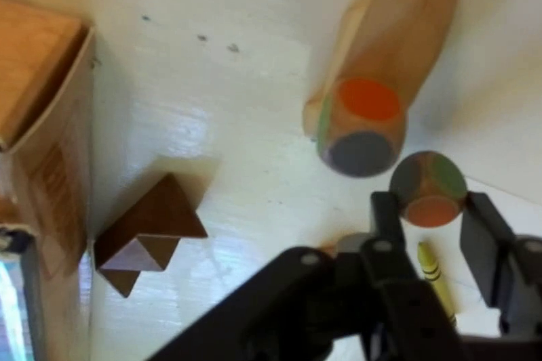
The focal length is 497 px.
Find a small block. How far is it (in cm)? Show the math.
Pixel: (428, 179)
Opposite edges: (412, 154), (447, 224)
Span in the image = √((447 − 412)² + (224 − 154)²) = 78 px
Physical span ≈ 2.5 cm
Depth = focal length × physical span / span in the image = 497 × 2.5 / 78 = 15.9 cm
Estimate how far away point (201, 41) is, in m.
0.146
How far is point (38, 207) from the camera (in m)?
0.130
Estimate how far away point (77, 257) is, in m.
0.186
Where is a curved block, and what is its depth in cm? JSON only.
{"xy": [425, 8], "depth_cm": 11.4}
